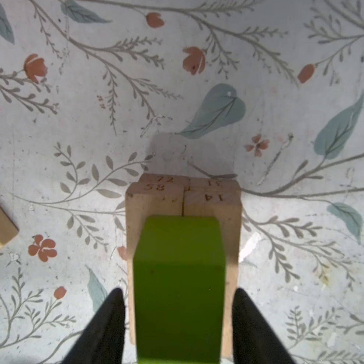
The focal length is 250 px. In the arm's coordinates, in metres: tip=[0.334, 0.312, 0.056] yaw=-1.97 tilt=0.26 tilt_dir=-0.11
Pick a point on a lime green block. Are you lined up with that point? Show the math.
Lime green block: at (179, 270)
Where the gripper would land: (175, 302)
Error right in the image ≈ 0.001 m
Error up in the image ≈ 0.022 m
Image right, in the arm's axes = (cos(yaw), sin(yaw)) = (cos(-1.97), sin(-1.97)) = (-0.389, -0.921)
Image up, in the arm's axes = (-sin(yaw), cos(yaw)) = (0.921, -0.389)
Move = error right × image right + error up × image up = 0.001 × (-0.389, -0.921) + 0.022 × (0.921, -0.389) = (0.020, -0.009) m
Target = tip + move = (0.334, 0.312) + (0.020, -0.009) = (0.354, 0.303) m
Distance to move = √(0.020² + (-0.009)²) = 0.022 m
Lined up (within 0.02 m)? 0.022 ≥ 0.02, so no
